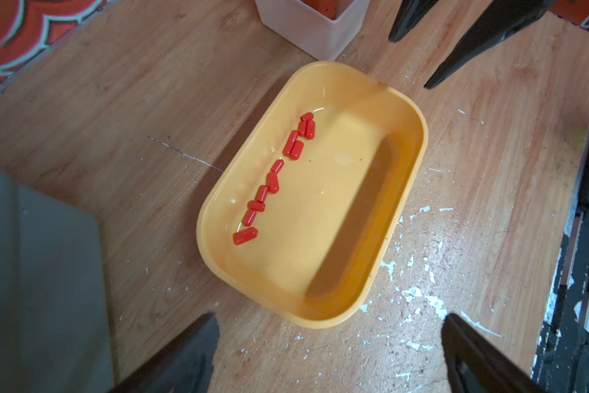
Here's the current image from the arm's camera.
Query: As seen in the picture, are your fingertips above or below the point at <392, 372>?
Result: above
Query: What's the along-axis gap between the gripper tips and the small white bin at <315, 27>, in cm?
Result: ~29.4 cm
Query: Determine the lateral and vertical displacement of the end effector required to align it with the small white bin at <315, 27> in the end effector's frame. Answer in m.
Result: 0.013 m left and 0.139 m up
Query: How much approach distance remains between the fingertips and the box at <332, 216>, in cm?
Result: ~17.4 cm
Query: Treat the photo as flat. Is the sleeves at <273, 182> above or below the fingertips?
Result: above
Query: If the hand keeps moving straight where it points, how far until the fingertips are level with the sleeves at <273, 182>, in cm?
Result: ~19.3 cm
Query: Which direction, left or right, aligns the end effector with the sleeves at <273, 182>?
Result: left
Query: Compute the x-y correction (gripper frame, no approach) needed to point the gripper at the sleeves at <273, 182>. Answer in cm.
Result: 6.4 cm left and 2.3 cm down
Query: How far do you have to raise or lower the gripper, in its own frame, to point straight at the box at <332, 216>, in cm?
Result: 5.7 cm down
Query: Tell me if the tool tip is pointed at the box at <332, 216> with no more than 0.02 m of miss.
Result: no
